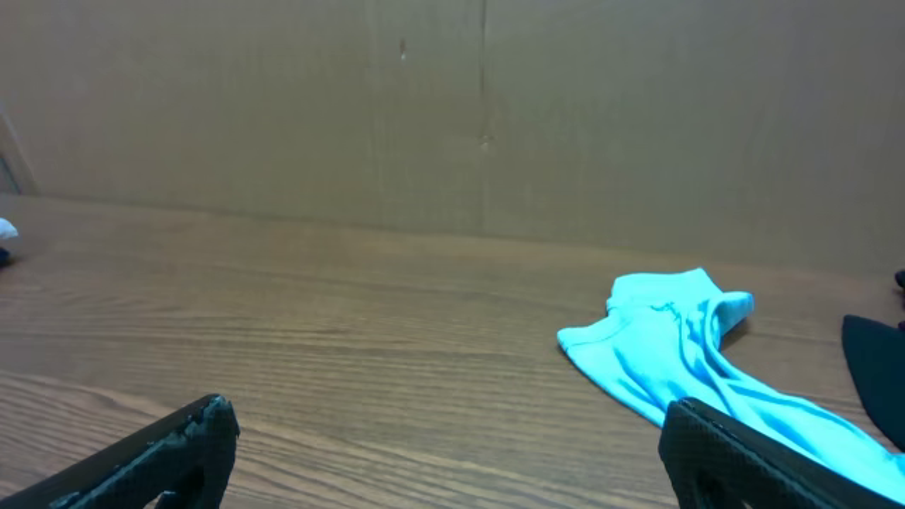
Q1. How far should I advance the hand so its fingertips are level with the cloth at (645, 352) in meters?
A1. 0.232 m

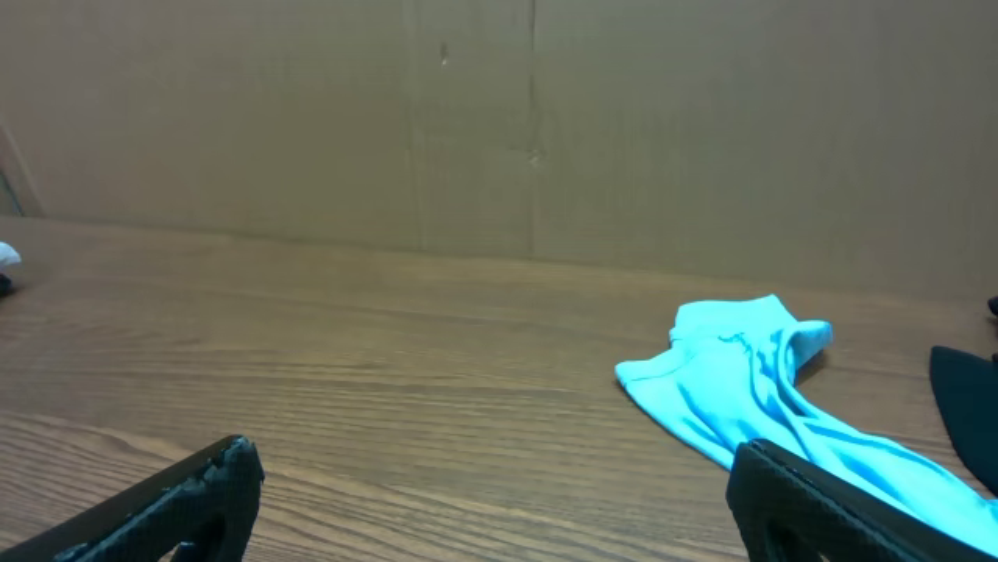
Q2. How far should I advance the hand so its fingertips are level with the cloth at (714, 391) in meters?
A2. 0.229 m

